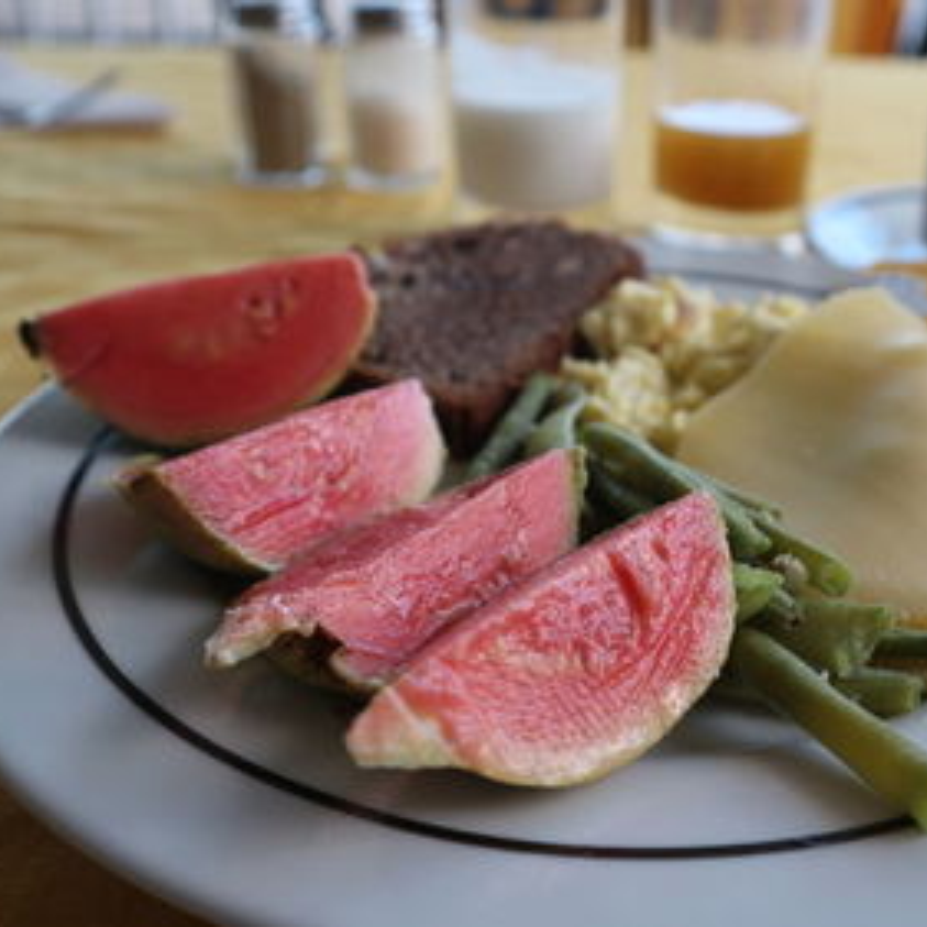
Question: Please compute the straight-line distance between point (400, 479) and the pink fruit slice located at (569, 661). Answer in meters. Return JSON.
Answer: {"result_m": 0.072}

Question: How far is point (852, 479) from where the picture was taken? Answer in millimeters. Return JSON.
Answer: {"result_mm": 268}

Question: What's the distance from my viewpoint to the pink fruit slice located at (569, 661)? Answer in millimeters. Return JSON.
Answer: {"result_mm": 216}

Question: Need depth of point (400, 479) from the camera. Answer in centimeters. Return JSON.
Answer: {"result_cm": 27.4}

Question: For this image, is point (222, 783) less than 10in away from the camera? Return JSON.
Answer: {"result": true}

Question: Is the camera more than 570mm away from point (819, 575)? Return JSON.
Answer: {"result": false}

